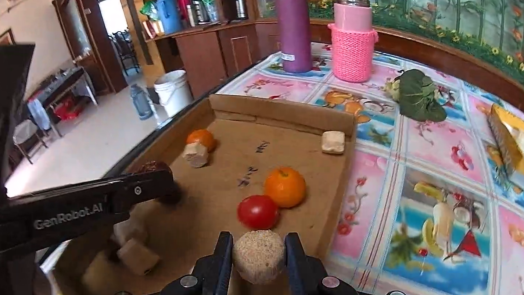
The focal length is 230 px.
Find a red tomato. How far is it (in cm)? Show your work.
Position in the image: (258, 212)
Edge pixels: (236, 212), (279, 212)
Size in pixels = 279 - 236 = 43 px
True size ≈ 3.3 cm
Distance = focal length · true size / size in pixels = 230 · 3.3 / 43 = 17.7 cm
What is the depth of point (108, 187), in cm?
8.2
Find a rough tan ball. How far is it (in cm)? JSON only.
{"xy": [259, 257], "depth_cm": 10.6}
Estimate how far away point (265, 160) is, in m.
0.244
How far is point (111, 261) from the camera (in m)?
0.176
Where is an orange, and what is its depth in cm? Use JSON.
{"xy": [284, 186], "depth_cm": 18.2}
